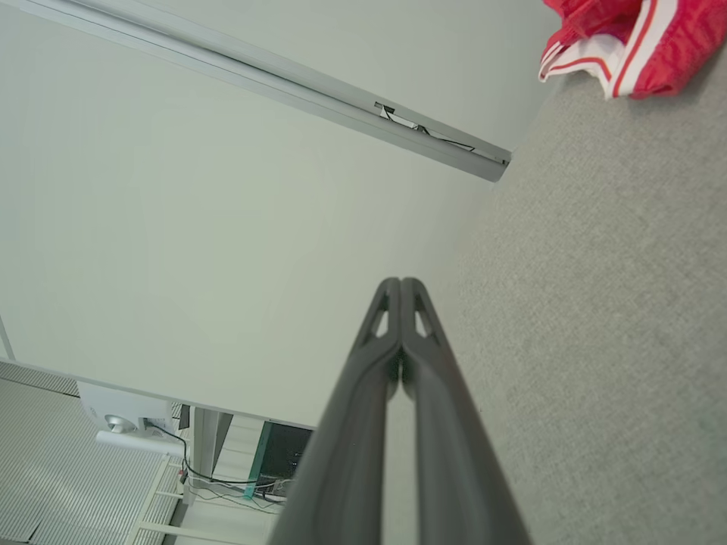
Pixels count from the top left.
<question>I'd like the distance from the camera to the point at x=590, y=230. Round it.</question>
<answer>21 cm</answer>
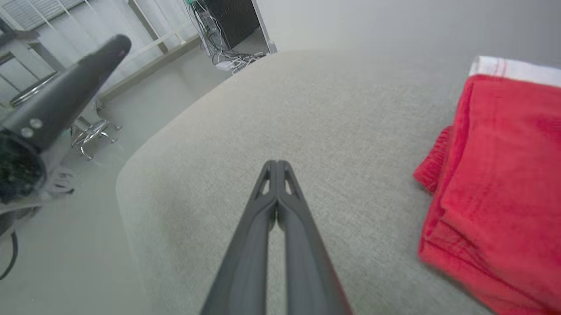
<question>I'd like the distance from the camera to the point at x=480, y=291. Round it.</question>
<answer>10 cm</answer>
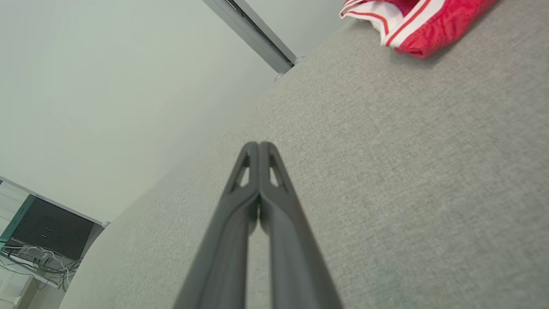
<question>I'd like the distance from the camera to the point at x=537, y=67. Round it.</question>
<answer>16 cm</answer>
